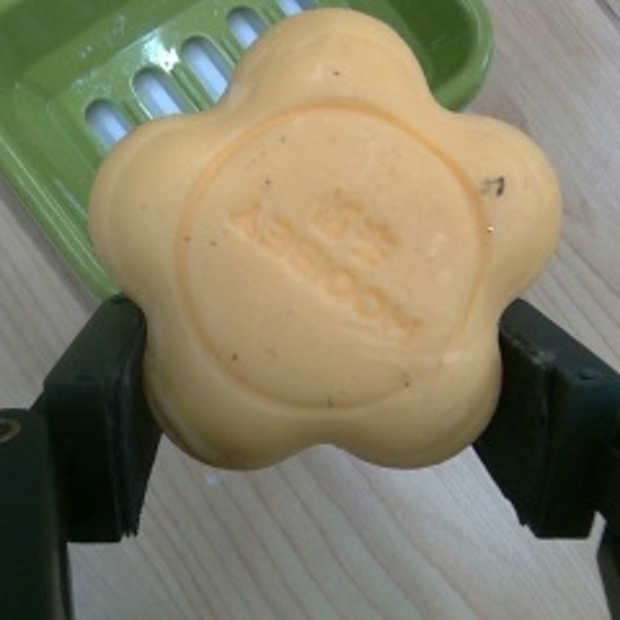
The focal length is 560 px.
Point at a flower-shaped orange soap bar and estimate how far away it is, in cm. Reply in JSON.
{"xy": [326, 215], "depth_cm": 6.8}
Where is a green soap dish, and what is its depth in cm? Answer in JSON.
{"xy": [68, 71], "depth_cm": 15.4}
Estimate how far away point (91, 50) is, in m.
0.155
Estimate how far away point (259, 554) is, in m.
0.166
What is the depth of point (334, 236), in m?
0.069
